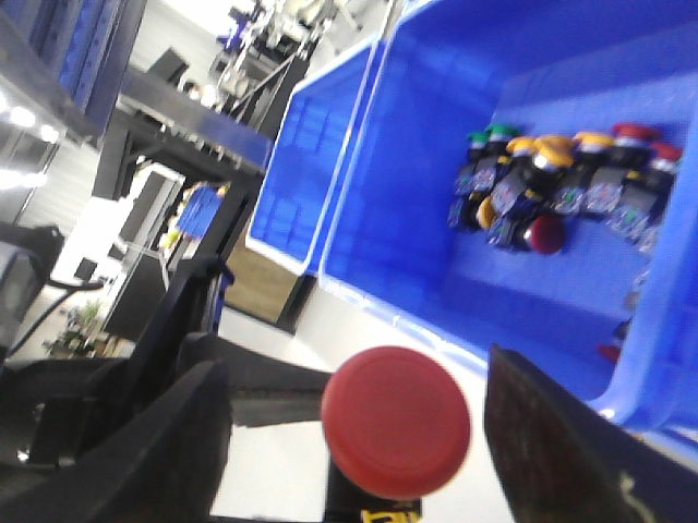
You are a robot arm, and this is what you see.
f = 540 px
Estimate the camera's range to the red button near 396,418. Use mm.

134 millimetres

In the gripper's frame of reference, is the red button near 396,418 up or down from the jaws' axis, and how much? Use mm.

down 16 millimetres

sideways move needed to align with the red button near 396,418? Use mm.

right 10 millimetres

